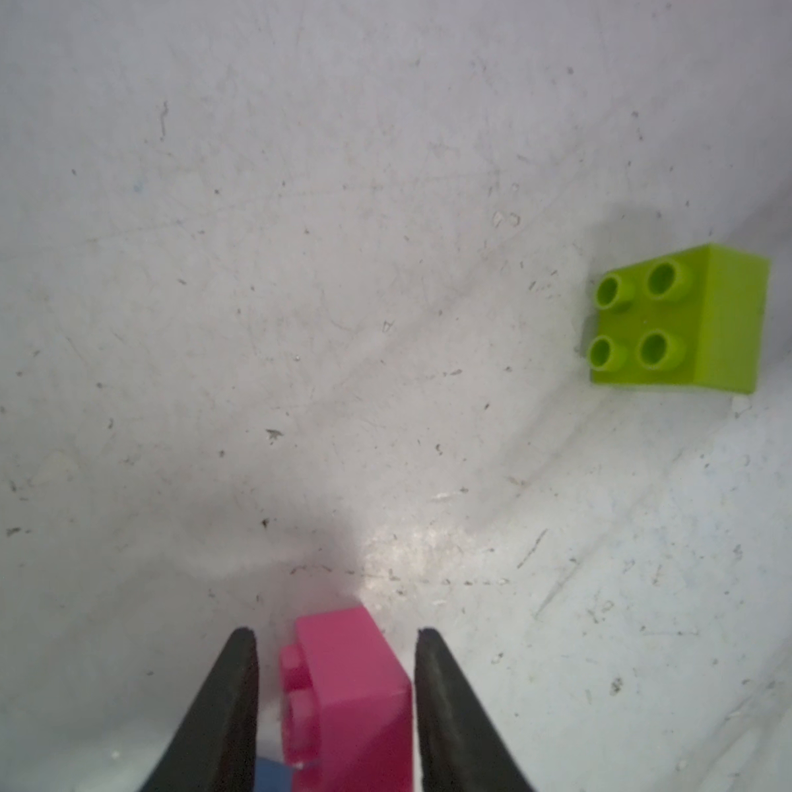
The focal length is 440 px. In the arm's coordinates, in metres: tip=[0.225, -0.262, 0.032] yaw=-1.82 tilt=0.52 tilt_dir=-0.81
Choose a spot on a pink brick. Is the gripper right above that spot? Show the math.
Pink brick: pixel (348, 685)
Going straight down, the gripper lands at: (336, 649)
Error right in the image ~ 0.001 m
Error up in the image ~ -0.004 m
Image right, in the arm's axes = (cos(yaw), sin(yaw)) = (cos(-1.82), sin(-1.82)) = (-0.247, -0.969)
Image up, in the arm's axes = (-sin(yaw), cos(yaw)) = (0.969, -0.247)
Move = error right * image right + error up * image up = 0.001 * (-0.247, -0.969) + (-0.004) * (0.969, -0.247) = (-0.004, 0.000) m
Goal = tip + move = (0.225, -0.262) + (-0.004, 0.000) = (0.221, -0.262) m
Length of the move = sqrt((-0.004)**2 + 0.000**2) = 0.004 m
Lined up (within 0.02 m)? 0.004 < 0.02, so yes
